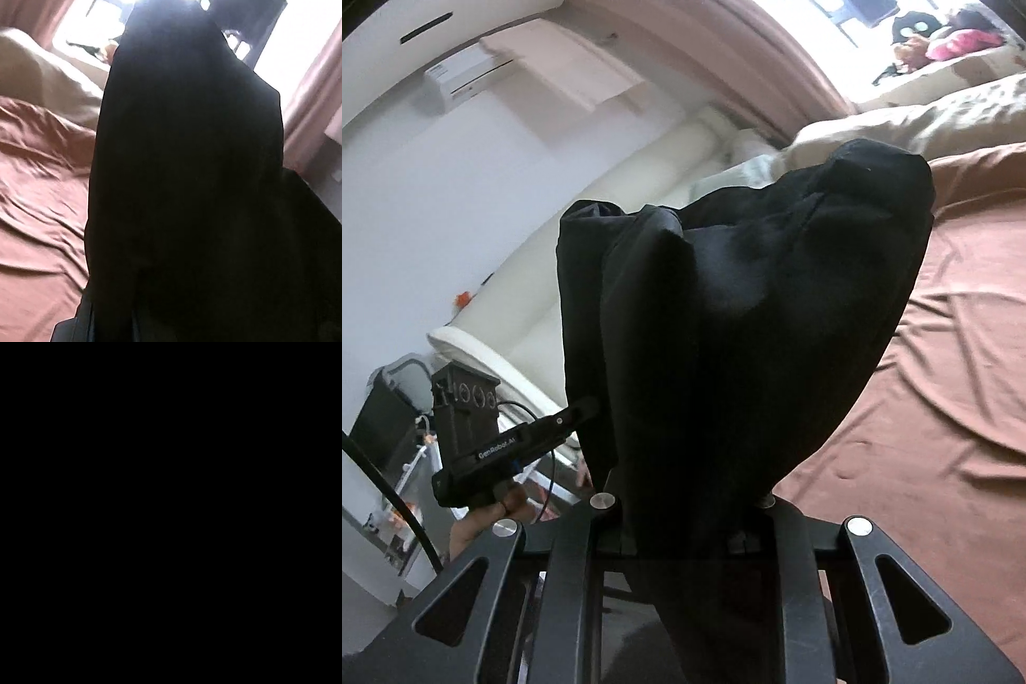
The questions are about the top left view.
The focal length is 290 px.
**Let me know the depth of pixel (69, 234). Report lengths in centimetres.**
56.3 cm

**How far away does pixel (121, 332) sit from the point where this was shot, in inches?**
3.4 in

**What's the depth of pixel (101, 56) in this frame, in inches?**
70.8 in

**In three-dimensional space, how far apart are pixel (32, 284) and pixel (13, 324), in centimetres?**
8.9 cm

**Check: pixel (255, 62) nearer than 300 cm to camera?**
yes

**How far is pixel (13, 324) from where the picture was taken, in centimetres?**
31.1 cm

